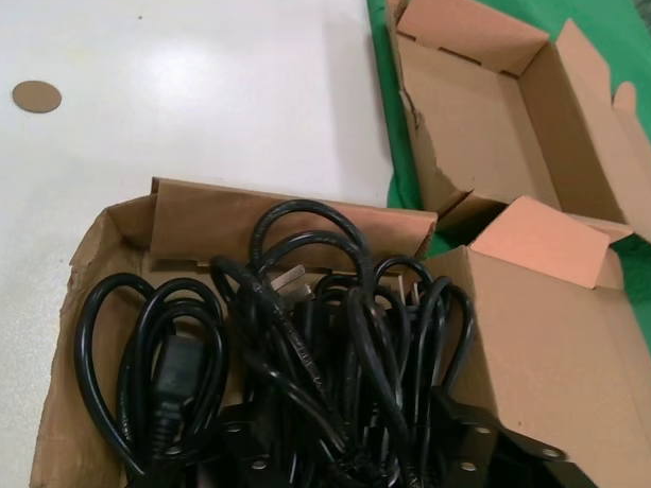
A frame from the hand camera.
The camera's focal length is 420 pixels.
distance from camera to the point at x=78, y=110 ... 0.271 m
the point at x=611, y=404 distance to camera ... 0.317 m
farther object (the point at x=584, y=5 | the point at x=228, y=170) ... the point at x=584, y=5
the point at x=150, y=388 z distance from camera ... 0.201 m
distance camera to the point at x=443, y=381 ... 0.243 m
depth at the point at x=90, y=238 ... 0.198 m
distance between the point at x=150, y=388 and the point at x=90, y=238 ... 0.078 m
